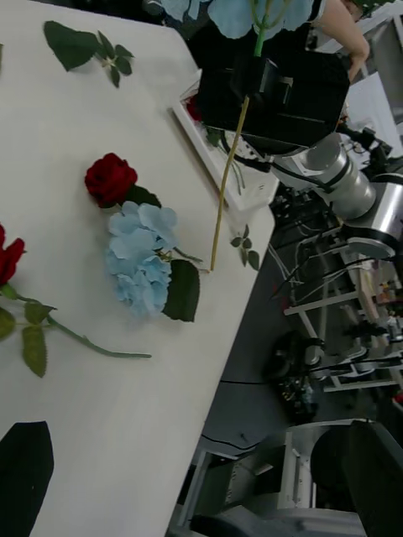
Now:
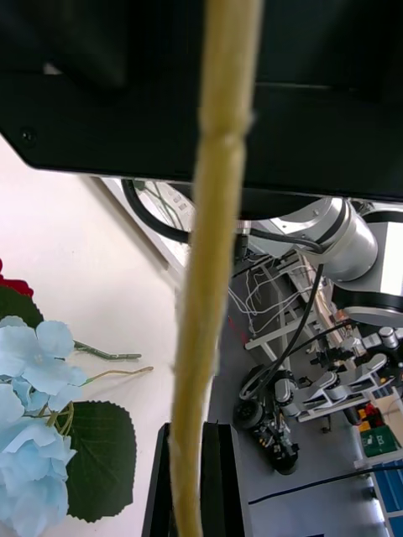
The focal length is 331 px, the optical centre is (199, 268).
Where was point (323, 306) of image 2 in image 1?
[368, 286]
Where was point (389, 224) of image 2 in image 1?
[388, 184]
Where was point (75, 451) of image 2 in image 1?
[171, 279]
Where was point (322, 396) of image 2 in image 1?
[349, 365]
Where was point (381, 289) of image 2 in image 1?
[373, 226]
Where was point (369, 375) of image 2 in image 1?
[399, 354]
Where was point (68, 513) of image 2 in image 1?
[163, 310]
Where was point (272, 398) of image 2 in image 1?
[301, 361]
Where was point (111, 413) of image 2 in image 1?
[189, 267]
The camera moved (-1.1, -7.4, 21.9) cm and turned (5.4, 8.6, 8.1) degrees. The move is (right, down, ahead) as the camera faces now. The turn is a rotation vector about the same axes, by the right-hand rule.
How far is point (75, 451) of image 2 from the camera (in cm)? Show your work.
Same point in image 1: (171, 279)
Lens distortion: small
Corrected for the turn = (171, 279) rotated by (-5.4, -8.6, -8.1) degrees = (124, 319)
Disparity in y = 319 - 451 = -132 px
Pixels from centre = 319 - 268 = 51 px
Depth = (focal length * move down - pixels from centre * move ahead) / disparity = (331 * (-7.4) - 51 * 21.9) / (-132) = (-2449.4 - 1116.9) / (-132) = -3566.3 / (-132) = 27.0 cm
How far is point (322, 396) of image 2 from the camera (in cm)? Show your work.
Same point in image 1: (349, 365)
Lens distortion: small
Corrected for the turn = (349, 365) rotated by (-5.4, -8.6, -8.1) degrees = (310, 375)
Disparity in y = 375 - 396 = -21 px
Pixels from centre = 375 - 268 = 107 px
Depth = (focal length * move down - pixels from centre * move ahead) / disparity = (331 * (-7.4) - 107 * 21.9) / (-21) = (-2449.4 - 2343.3) / (-21) = -4792.7 / (-21) = 228.2 cm
